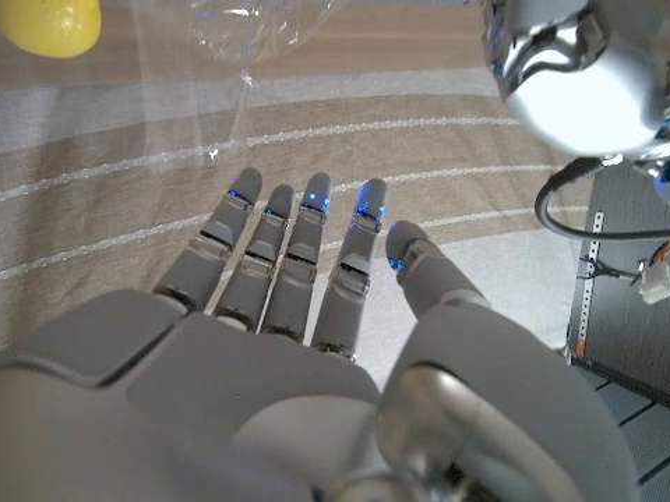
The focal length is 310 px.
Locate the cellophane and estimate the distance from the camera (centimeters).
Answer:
[226,32], 37.3 centimeters

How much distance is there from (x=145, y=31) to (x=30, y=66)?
168 millimetres

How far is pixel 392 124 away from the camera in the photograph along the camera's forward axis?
668 mm

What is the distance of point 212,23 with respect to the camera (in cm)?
34.4

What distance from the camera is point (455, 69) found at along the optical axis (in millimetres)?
709

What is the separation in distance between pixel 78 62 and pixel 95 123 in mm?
95

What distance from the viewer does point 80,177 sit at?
1.451 ft

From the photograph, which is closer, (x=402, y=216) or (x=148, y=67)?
(x=148, y=67)

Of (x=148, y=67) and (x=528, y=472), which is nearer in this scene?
(x=528, y=472)

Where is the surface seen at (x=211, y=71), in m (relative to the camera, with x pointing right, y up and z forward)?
(-0.199, 0.265, 0.482)

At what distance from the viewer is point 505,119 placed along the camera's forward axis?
801mm

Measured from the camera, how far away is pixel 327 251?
2.132 ft

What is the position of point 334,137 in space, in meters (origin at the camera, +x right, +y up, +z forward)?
(-0.004, 0.206, 0.615)

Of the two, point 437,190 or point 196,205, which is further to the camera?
point 437,190

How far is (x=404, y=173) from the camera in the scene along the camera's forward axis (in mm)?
702

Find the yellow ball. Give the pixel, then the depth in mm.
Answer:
[43,23], 201 mm

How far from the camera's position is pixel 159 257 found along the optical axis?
0.509 meters

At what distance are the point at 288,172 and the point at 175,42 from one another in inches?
10.26

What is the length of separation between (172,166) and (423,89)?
52.8 centimetres
